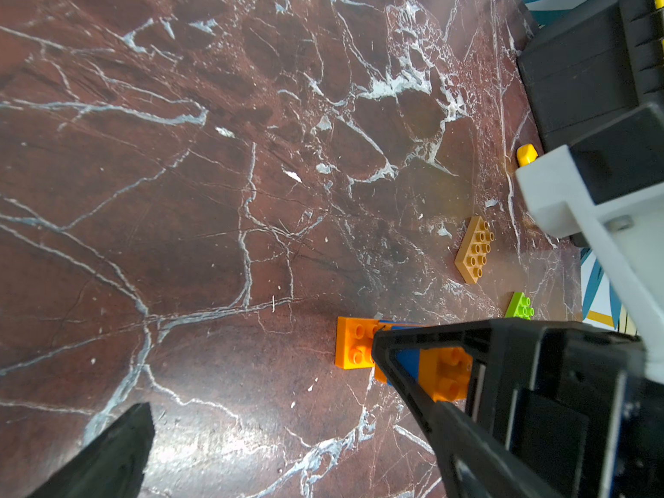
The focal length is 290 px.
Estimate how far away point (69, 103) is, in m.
0.13
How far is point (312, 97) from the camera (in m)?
0.21
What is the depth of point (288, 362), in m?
0.18
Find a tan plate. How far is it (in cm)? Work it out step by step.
Position in the image: (475, 251)
Edge pixels: (464, 279), (484, 220)
Apparent size = sqrt((484 - 464)^2 + (279 - 220)^2) = 62 px
Physical size: about 6.6 cm
Distance = focal length * physical size / apparent size = 290 * 6.6 / 62 = 30.9 cm
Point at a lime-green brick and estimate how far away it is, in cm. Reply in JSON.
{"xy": [520, 306], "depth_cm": 35.3}
